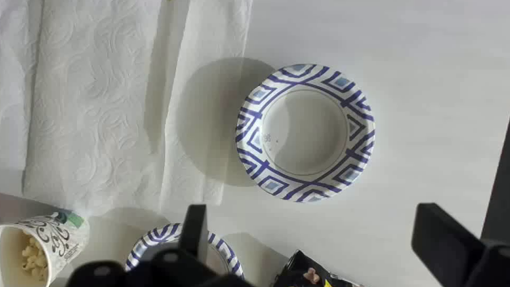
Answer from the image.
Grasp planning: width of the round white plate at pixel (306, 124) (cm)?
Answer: 14.8
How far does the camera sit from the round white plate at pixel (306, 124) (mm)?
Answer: 448
